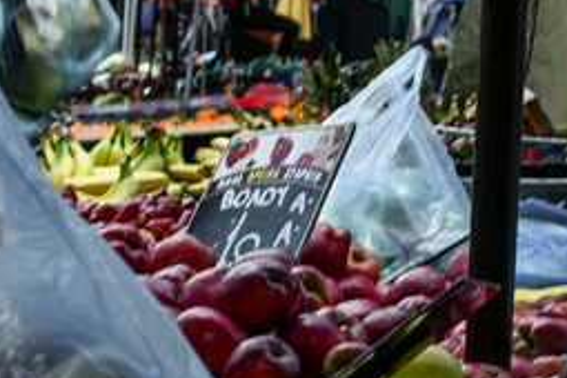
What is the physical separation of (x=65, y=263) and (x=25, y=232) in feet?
0.24

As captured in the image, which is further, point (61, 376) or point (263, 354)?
point (263, 354)

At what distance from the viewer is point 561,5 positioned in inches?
345

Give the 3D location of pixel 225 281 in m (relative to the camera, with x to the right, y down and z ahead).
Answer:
(-0.12, 0.19, 2.81)

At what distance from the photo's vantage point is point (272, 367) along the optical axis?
255 centimetres

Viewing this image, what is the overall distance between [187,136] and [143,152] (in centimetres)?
136

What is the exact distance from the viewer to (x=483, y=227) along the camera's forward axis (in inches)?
105

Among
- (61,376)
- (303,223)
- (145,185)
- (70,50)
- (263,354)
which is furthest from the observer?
(145,185)

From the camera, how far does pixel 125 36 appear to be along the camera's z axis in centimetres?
1860

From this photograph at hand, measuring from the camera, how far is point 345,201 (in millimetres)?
4282

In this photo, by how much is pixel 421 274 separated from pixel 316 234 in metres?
0.28

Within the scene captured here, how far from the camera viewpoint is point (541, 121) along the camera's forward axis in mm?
8560

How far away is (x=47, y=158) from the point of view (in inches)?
333

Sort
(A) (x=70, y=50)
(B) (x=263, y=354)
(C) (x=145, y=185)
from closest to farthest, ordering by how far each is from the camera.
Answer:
(B) (x=263, y=354) < (A) (x=70, y=50) < (C) (x=145, y=185)

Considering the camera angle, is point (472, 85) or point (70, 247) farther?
point (472, 85)

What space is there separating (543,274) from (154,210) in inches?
52.3

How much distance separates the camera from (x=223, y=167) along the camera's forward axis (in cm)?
396

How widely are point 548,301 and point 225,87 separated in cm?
1223

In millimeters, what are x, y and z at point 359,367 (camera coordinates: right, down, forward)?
(104, 247, 1936)

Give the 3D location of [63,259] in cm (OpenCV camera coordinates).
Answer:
(-31, 10, 195)

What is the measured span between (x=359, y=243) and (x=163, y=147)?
396 centimetres

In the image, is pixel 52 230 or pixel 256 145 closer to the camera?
pixel 52 230

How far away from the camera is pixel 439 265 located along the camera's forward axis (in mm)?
3957
